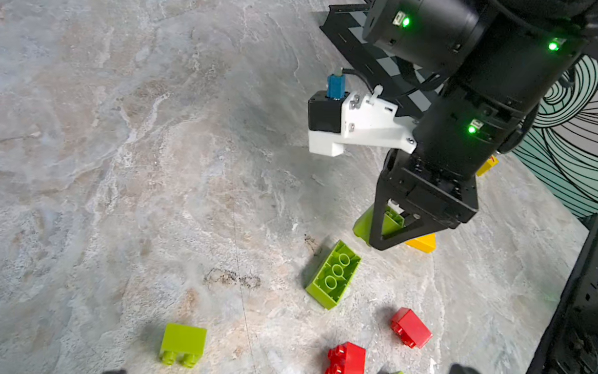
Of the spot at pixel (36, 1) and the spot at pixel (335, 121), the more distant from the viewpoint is the spot at pixel (36, 1).
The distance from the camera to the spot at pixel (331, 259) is 35.6 cm.
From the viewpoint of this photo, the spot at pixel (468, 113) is 23.9 cm away.
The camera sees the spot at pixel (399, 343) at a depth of 35.3 cm.
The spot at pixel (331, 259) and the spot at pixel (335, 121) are 14.4 cm apart.
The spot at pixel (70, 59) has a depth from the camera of 38.1 cm.
